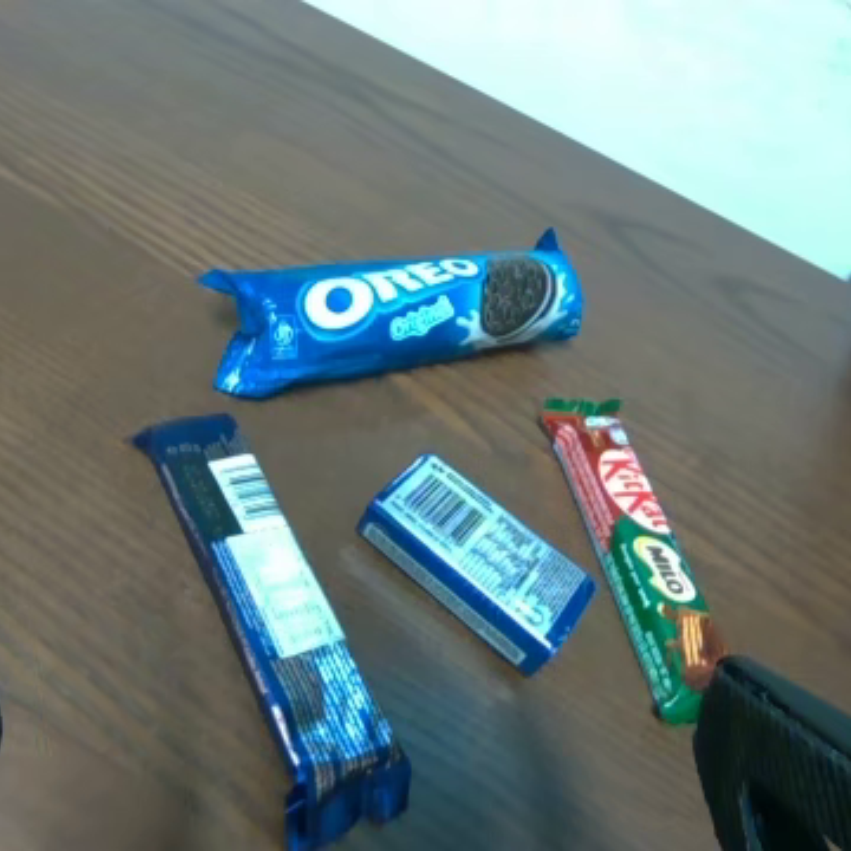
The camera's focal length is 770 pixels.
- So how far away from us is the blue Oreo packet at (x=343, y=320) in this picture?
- 297 millimetres
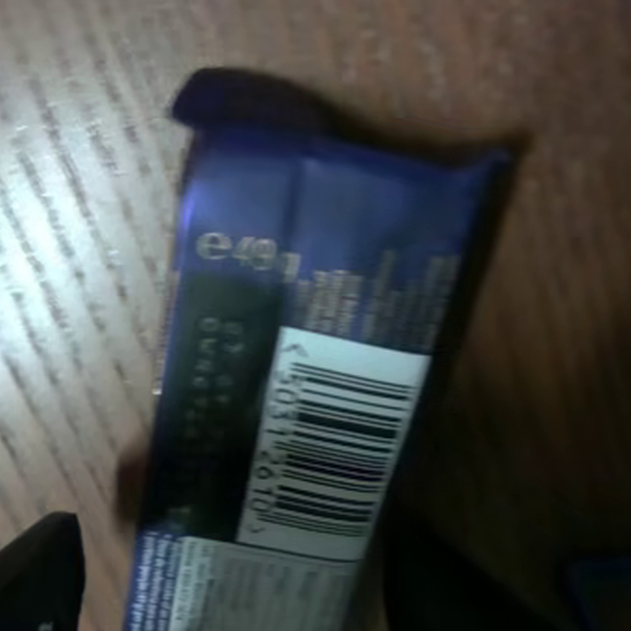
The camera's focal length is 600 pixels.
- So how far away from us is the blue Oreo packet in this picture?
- 70 millimetres
